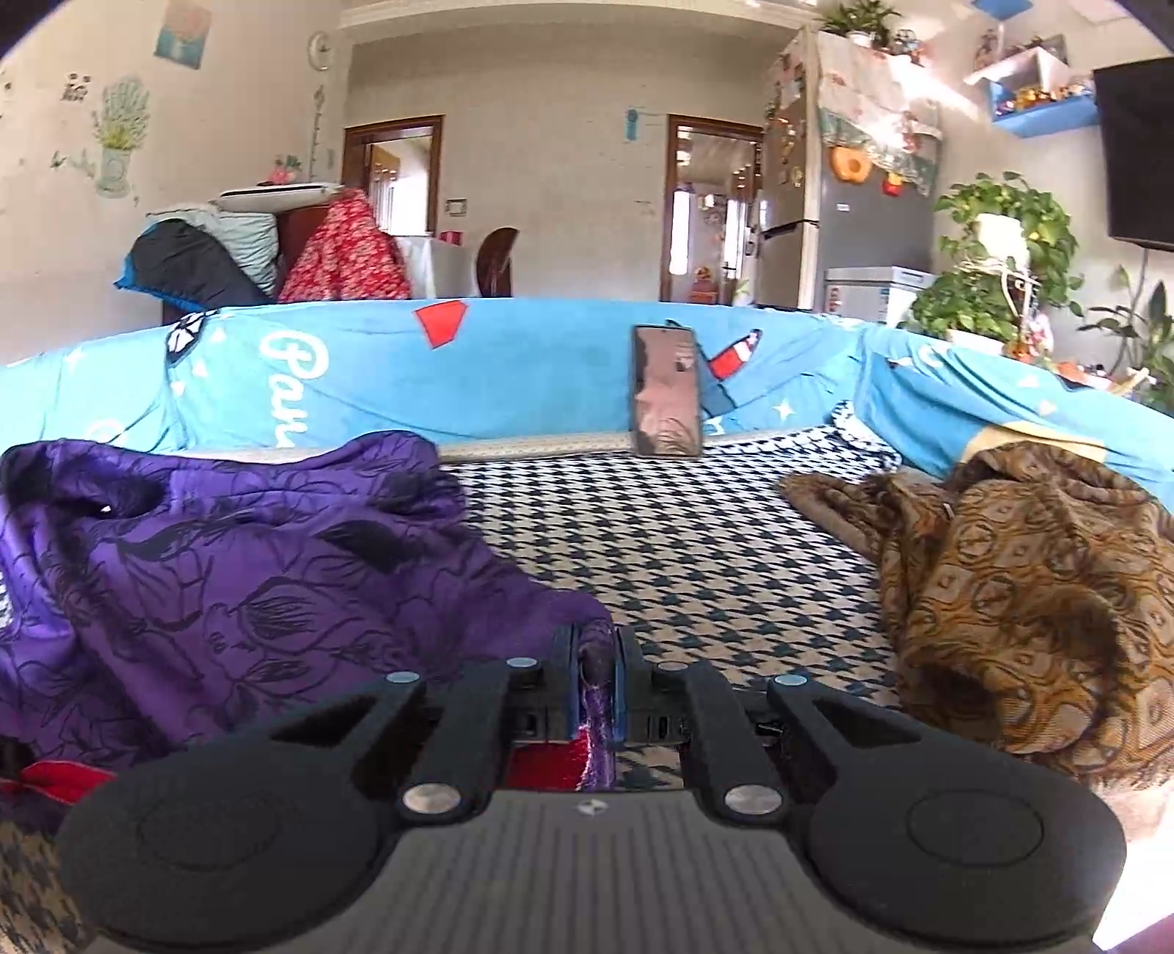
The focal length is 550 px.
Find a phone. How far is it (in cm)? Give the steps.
Location: (664, 388)
Edges: (632, 390), (700, 390)
Size in the image = 700 - 632 = 68 px
Actual size: about 7.7 cm
Distance from the camera = focal length * actual size / size in the image = 550 * 7.7 / 68 = 62.3 cm
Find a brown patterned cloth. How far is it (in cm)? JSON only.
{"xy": [1028, 587], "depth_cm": 22.8}
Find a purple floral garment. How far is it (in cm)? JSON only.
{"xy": [243, 579], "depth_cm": 23.8}
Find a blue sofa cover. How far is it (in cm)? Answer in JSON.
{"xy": [513, 366], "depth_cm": 58.5}
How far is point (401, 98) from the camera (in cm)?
319.9
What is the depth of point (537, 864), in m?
0.05
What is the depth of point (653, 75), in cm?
320.2
